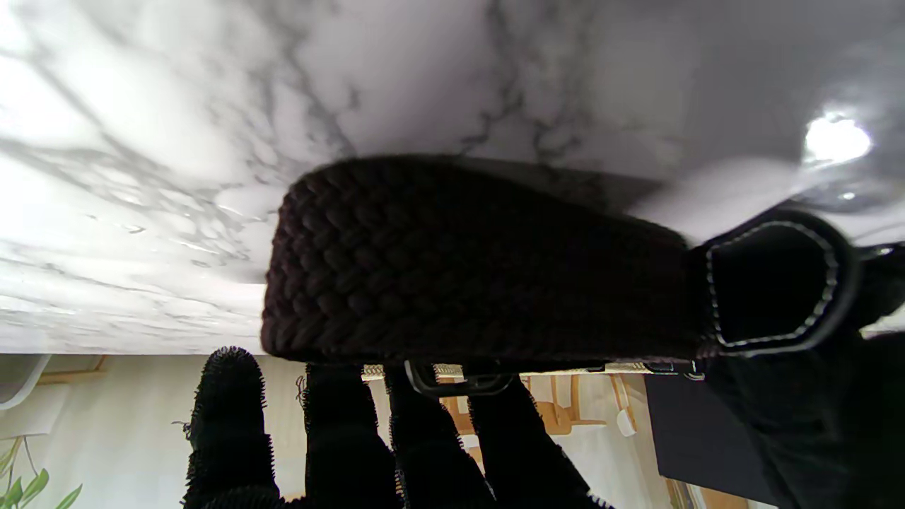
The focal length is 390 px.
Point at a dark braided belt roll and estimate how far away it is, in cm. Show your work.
Location: (441, 266)
Edge pixels: (479, 174), (479, 360)
Span in pixels = 360 − 174 = 186 px
Actual span ≈ 3.0 cm
Depth = focal length × actual span / span in pixels = 390 × 3.0 / 186 = 6.3 cm
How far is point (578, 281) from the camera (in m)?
0.072
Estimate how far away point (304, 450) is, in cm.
51.4
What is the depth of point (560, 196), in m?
0.075
